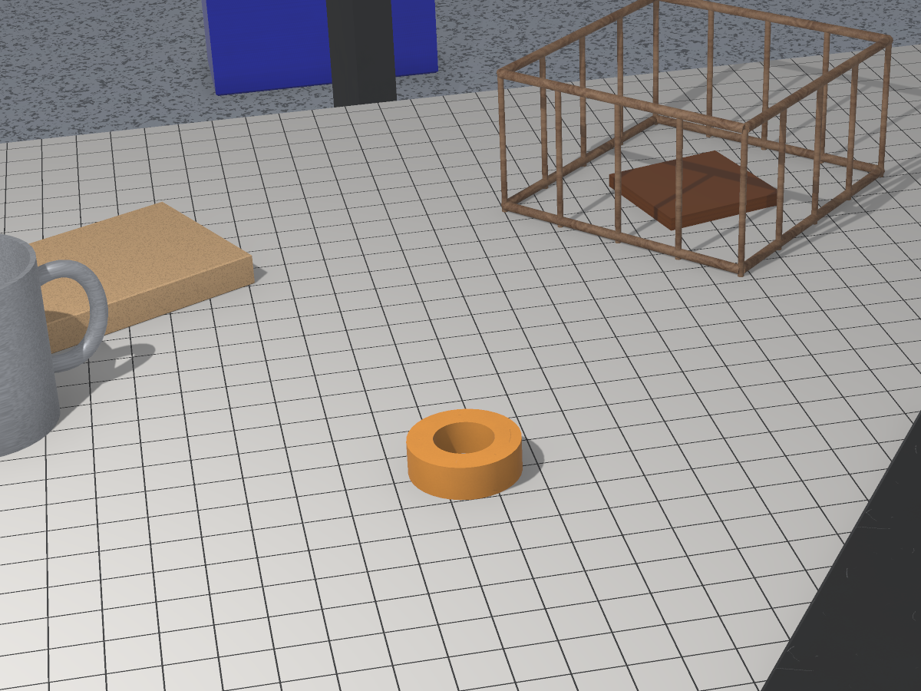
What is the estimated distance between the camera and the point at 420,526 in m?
0.980

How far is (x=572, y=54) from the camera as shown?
3.407m

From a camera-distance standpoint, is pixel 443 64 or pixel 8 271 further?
pixel 443 64

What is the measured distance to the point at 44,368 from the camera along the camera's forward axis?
106.5 centimetres

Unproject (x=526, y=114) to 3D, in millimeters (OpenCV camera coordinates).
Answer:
(49, -171, 1467)

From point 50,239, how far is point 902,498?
0.577 meters

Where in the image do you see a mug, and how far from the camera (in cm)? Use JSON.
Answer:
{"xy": [31, 343], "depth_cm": 104.9}

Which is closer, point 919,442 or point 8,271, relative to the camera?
point 919,442

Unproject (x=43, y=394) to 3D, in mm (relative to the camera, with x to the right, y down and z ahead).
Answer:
(-225, 26, 1067)

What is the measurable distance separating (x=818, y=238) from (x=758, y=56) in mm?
2163

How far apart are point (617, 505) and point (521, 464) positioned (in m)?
0.058

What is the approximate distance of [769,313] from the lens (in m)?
1.167

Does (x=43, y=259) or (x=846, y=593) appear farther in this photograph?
(x=43, y=259)

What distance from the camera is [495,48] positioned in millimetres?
3448

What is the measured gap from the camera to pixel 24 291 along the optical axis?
1.036 meters

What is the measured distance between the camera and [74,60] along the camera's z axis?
3.486 m

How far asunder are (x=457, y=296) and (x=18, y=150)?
0.419 metres

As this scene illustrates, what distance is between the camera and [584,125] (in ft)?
4.466
